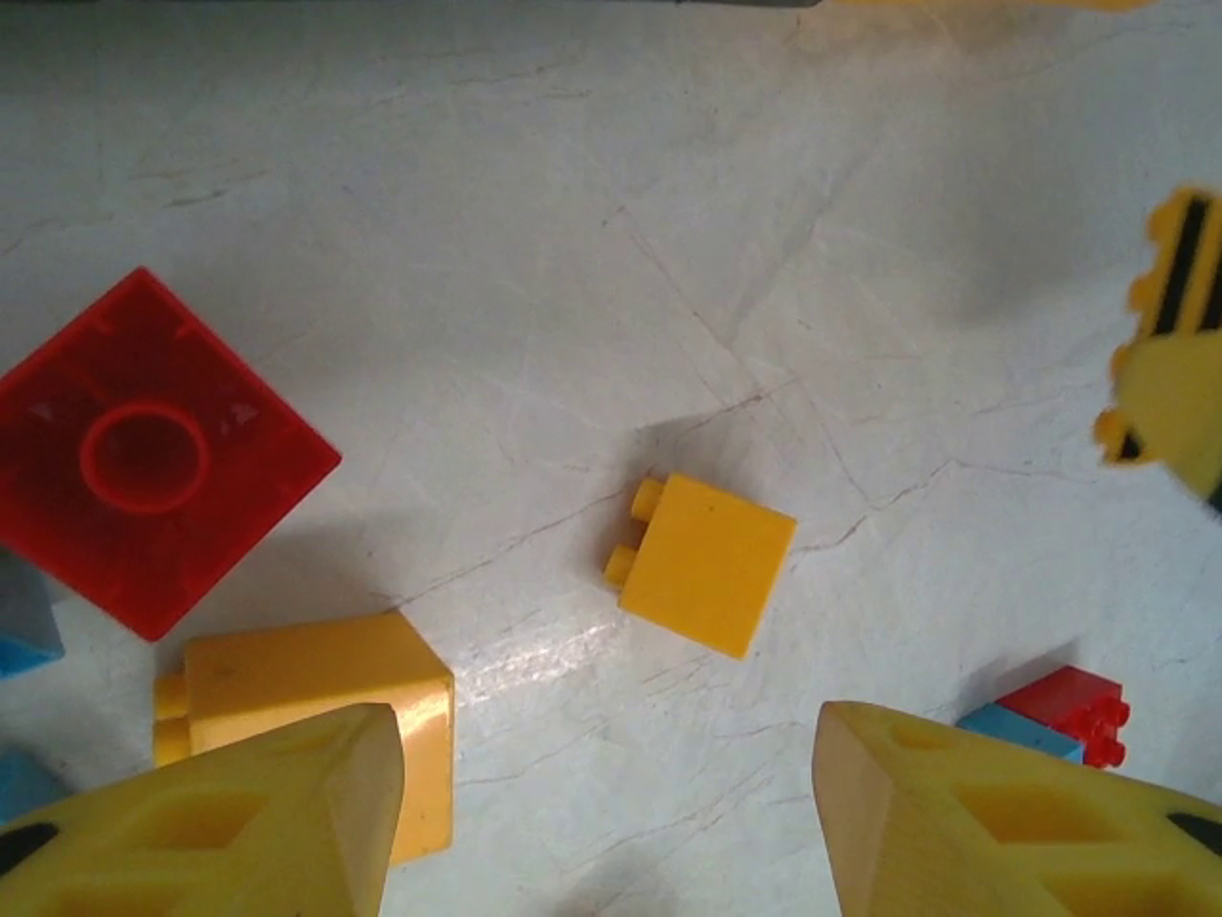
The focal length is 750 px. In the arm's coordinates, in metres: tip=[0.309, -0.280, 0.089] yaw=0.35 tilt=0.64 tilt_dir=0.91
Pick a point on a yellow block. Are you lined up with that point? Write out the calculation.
Yellow block: pixel (701, 574)
Where the gripper would land if it went straight down: (422, 600)
Offset right in the picture ≈ 0.052 m
Offset up in the picture ≈ 0.003 m
Picture right, in the arm's axes = (cos(yaw), sin(yaw)) = (cos(0.35), sin(0.35)) = (0.939, 0.343)
Picture up, in the arm's axes = (-sin(yaw), cos(yaw)) = (-0.343, 0.939)
Move = offset right × picture right + offset up × picture up = 0.052 × (0.939, 0.343) + 0.003 × (-0.343, 0.939) = (0.048, 0.021) m
New position = tip + move = (0.309, -0.280) + (0.048, 0.021) = (0.357, -0.259) m
Length of the move = √(0.048² + 0.021²) = 0.052 m
Lined up (within 0.02 m)? 0.052 ≥ 0.02, so no
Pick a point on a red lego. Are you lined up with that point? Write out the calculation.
Red lego: pixel (149, 457)
Where the gripper would land if it went straight down: (422, 600)
Offset right in the picture ≈ -0.046 m
Offset up in the picture ≈ 0.037 m
Picture right, in the arm's axes = (cos(yaw), sin(yaw)) = (cos(0.35), sin(0.35)) = (0.939, 0.343)
Picture up, in the arm's axes = (-sin(yaw), cos(yaw)) = (-0.343, 0.939)
Move = offset right × picture right + offset up × picture up = -0.046 × (0.939, 0.343) + 0.037 × (-0.343, 0.939) = (-0.056, 0.019) m
New position = tip + move = (0.309, -0.280) + (-0.056, 0.019) = (0.253, -0.261) m
Length of the move = √((-0.056)² + 0.019²) = 0.059 m
Lined up (within 0.02 m)? 0.059 ≥ 0.02, so no
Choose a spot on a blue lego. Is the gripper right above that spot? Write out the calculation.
Blue lego: pixel (995, 717)
Where the gripper would land if it went straight down: (422, 600)
Offset right in the picture ≈ 0.194 m
Offset up in the picture ≈ -0.074 m
Picture right, in the arm's axes = (cos(yaw), sin(yaw)) = (cos(0.35), sin(0.35)) = (0.939, 0.343)
Picture up, in the arm's axes = (-sin(yaw), cos(yaw)) = (-0.343, 0.939)
Move = offset right × picture right + offset up × picture up = 0.194 × (0.939, 0.343) + (-0.074) × (-0.343, 0.939) = (0.208, -0.003) m
New position = tip + move = (0.309, -0.280) + (0.208, -0.003) = (0.517, -0.283) m
Length of the move = √(0.208² + (-0.003)²) = 0.208 m
Lined up (within 0.02 m)? 0.208 ≥ 0.02, so no
